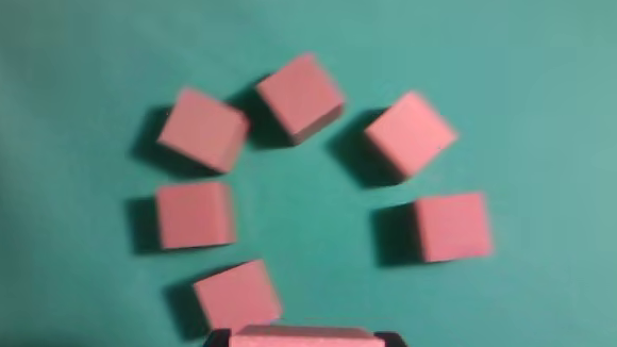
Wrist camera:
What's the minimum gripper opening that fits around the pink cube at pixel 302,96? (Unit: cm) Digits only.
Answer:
3.2
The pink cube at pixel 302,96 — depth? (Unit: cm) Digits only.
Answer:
25.0
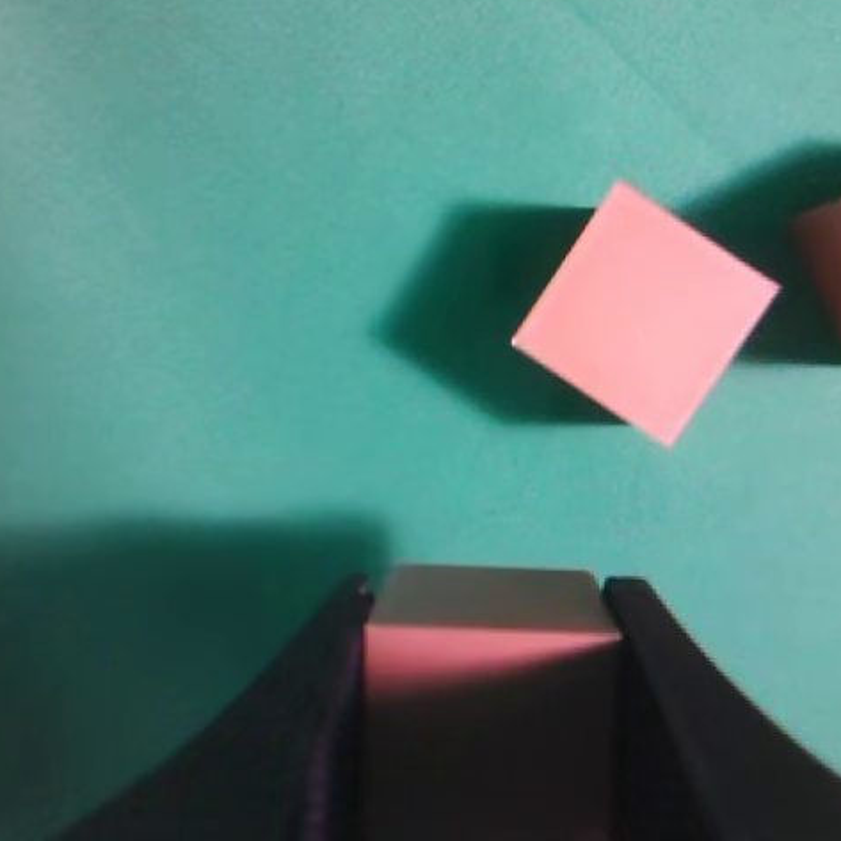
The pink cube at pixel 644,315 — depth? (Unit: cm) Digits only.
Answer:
13.7
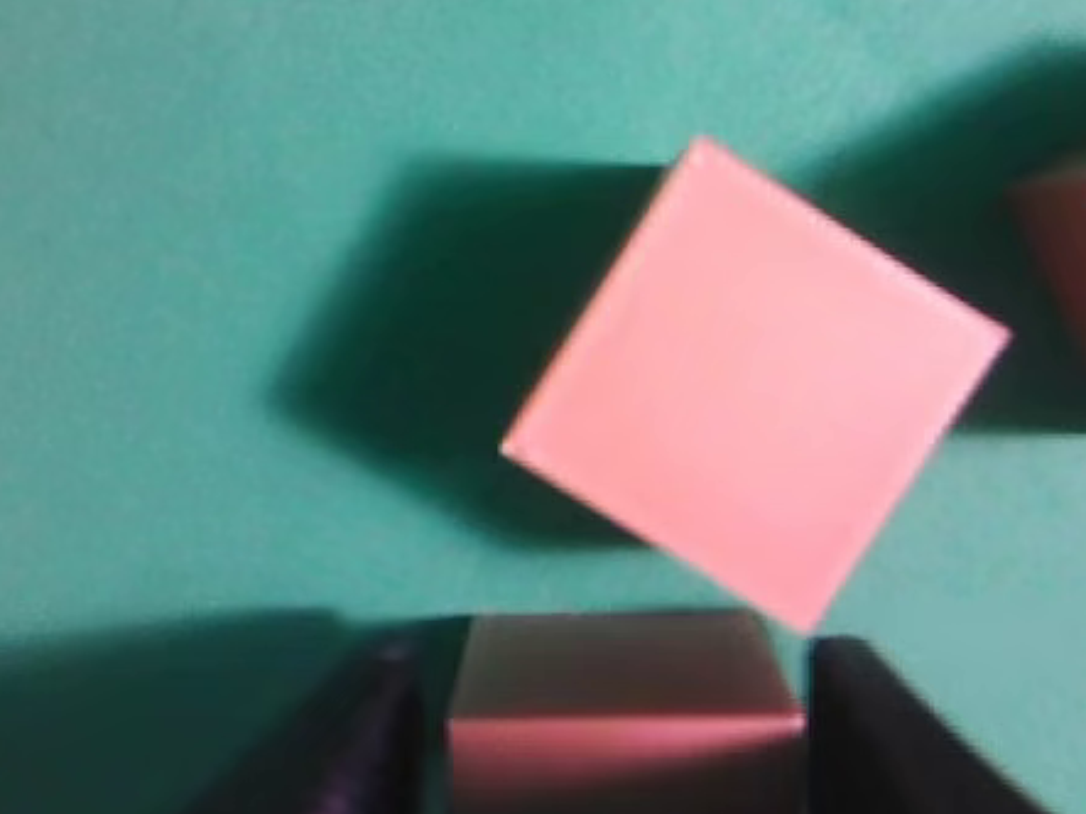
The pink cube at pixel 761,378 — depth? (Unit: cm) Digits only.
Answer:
9.9
